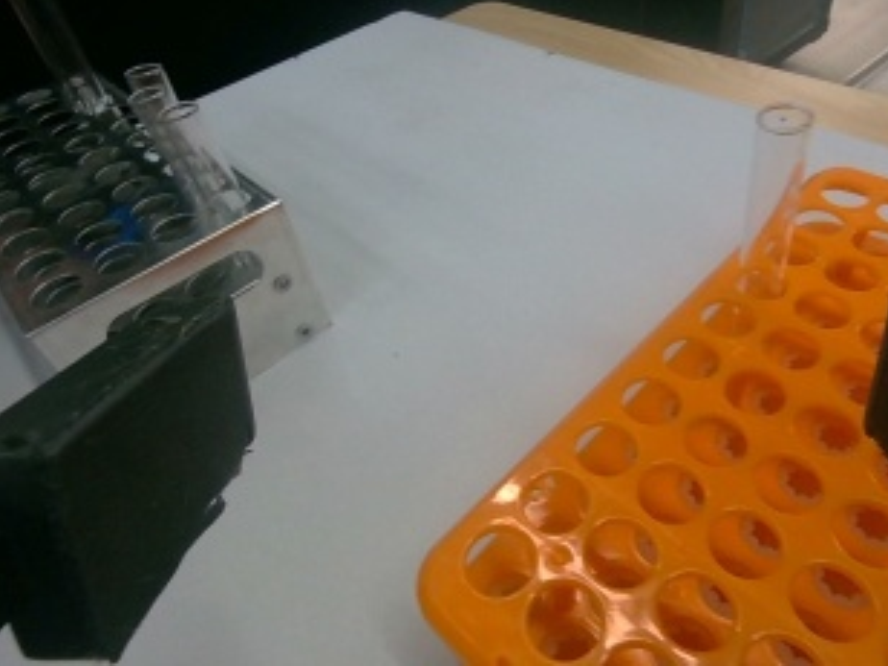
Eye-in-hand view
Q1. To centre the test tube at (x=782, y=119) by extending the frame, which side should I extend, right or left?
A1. right

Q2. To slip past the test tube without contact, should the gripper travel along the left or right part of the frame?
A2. left

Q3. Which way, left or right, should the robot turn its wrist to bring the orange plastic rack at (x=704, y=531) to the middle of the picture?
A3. right

